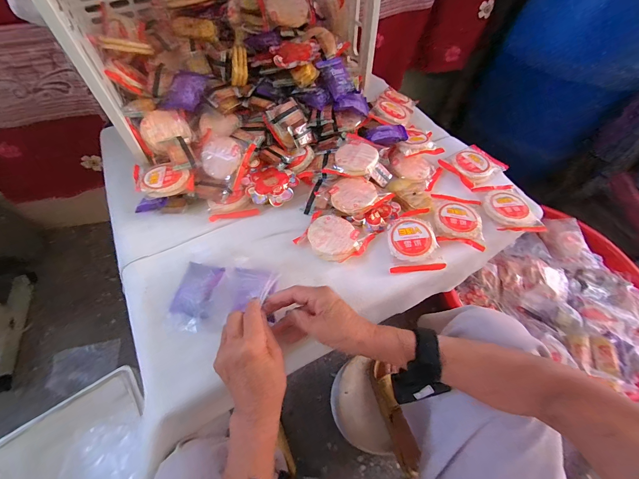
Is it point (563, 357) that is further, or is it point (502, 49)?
point (502, 49)

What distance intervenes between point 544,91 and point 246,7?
1.063m

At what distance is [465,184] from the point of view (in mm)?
551

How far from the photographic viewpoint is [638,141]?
818mm

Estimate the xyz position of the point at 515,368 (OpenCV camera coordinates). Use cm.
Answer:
(21.0, 13.8, 30.8)

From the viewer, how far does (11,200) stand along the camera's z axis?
0.795 metres

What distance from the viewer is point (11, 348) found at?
749mm

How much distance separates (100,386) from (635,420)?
2.550ft

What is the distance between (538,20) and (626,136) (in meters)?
0.454

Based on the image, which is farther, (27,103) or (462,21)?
(462,21)

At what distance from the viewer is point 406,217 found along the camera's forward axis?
1.576 ft

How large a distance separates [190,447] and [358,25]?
2.464 feet

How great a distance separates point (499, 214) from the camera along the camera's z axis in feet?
1.634

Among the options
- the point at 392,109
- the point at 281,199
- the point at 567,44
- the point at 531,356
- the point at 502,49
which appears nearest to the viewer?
the point at 531,356

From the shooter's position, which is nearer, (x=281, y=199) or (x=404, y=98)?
(x=281, y=199)

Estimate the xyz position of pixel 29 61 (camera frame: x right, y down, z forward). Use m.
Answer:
(-0.634, -0.389, 0.627)

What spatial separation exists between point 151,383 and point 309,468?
513mm

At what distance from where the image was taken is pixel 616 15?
75.0 centimetres

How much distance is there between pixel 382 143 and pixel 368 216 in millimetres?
160

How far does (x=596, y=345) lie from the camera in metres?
0.672

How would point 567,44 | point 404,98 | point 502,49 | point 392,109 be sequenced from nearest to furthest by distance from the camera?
point 392,109
point 404,98
point 567,44
point 502,49

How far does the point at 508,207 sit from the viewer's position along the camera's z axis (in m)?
0.503

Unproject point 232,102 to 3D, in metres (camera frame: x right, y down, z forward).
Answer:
(-0.163, -0.256, 0.537)
